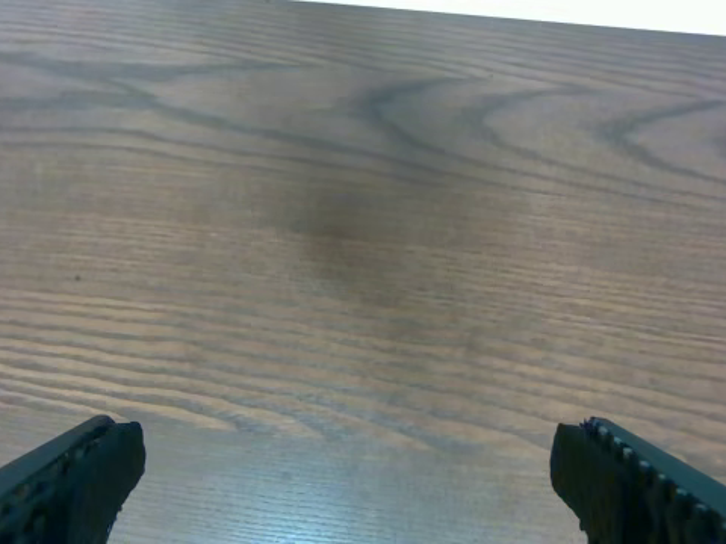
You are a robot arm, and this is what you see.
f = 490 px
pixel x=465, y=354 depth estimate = 34.3 cm
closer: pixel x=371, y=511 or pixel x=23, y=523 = pixel x=23, y=523
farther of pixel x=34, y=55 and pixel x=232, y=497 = pixel x=34, y=55
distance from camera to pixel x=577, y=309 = 35.3 cm
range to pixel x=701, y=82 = 40.5 cm
